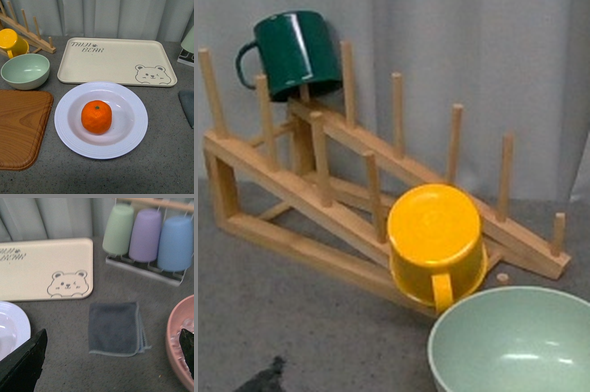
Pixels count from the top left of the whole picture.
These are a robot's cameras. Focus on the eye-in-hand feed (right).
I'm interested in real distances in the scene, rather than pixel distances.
Euclidean distance pixel (404,369) to pixel (456,94): 300 millimetres
range to pixel (440,342): 483 millimetres
pixel (474,74) camera range: 705 millimetres
depth reading for pixel (456,94): 718 millimetres
pixel (546,367) range from camera: 505 millimetres
